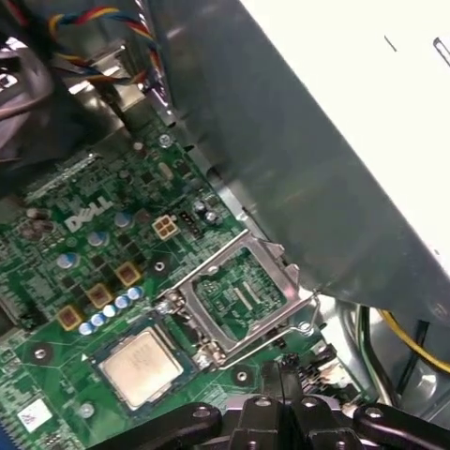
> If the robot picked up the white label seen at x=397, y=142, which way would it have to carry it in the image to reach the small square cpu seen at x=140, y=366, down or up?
down
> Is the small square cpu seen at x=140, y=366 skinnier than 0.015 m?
no
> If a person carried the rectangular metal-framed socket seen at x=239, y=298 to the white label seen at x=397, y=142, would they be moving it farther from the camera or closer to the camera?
closer
